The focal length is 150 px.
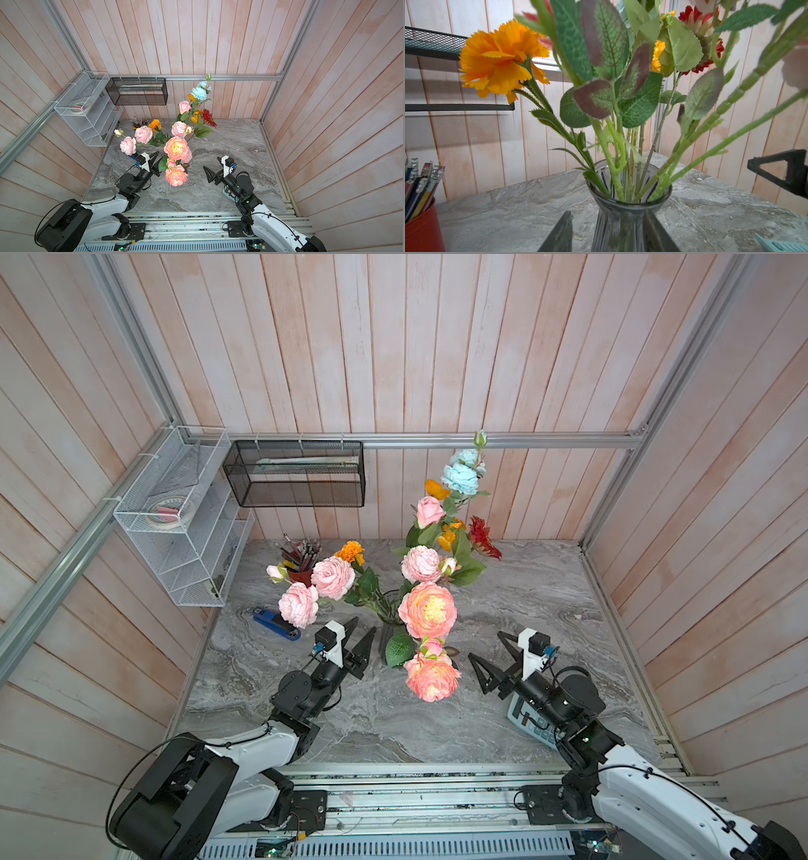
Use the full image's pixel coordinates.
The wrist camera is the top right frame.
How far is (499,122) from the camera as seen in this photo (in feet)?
1.52

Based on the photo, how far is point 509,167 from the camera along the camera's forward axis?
1.639 feet

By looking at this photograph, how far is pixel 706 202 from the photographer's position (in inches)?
18.01

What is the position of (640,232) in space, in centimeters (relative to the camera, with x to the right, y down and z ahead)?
(3.4, 9.8, 14.8)

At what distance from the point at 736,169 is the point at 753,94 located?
28.2 cm

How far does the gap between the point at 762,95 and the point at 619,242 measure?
71.7 cm

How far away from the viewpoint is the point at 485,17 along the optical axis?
0.41 m

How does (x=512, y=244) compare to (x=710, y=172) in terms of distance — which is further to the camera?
(x=710, y=172)

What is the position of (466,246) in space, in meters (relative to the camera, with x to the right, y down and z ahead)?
(-0.288, 0.232, 0.307)

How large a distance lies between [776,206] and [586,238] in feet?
1.91

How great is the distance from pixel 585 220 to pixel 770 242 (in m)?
0.40

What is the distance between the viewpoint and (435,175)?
24.6cm

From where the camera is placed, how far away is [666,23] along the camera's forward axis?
0.23 m

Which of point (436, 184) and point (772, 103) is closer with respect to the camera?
point (436, 184)

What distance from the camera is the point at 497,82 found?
0.12 m

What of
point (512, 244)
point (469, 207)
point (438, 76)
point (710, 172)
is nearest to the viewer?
point (512, 244)

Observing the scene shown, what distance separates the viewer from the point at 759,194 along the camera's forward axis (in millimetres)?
559
